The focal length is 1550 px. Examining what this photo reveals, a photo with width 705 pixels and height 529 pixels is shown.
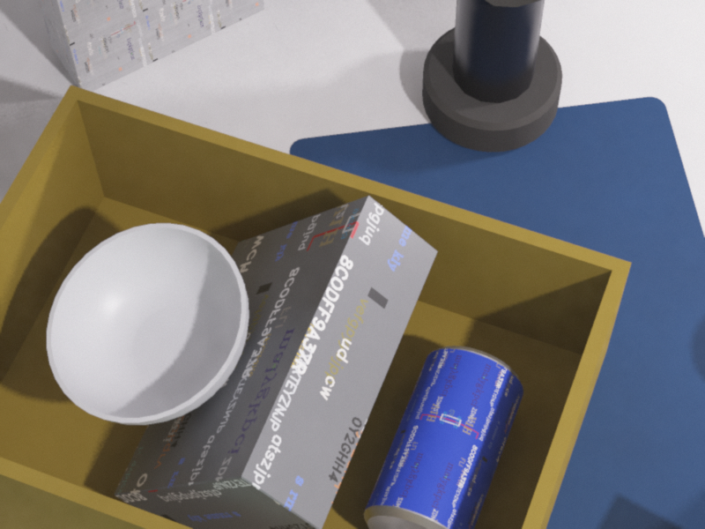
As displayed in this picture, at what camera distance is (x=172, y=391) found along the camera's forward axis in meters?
0.947

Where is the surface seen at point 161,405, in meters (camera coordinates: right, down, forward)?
(-0.116, 0.085, 0.939)

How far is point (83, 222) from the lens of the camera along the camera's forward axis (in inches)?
42.70

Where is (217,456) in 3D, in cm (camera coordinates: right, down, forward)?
(-7.7, 10.8, 87.5)

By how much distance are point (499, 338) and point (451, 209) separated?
0.126 m

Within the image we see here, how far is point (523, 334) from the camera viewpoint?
1046 mm

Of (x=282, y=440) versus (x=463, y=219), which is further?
(x=463, y=219)

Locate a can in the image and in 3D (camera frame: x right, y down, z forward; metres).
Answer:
(447, 443), at (0.057, 0.108, 0.937)

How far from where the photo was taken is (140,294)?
976mm

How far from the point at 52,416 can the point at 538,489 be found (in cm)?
34.1

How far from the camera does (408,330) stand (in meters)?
1.050

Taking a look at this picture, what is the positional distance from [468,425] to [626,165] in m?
0.275

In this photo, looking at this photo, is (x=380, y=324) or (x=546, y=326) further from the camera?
(x=546, y=326)

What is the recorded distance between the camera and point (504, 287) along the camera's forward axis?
1.003 meters

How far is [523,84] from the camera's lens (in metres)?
1.100

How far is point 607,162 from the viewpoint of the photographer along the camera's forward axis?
3.675ft

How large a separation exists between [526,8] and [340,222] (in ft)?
0.678

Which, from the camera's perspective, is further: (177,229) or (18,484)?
(177,229)
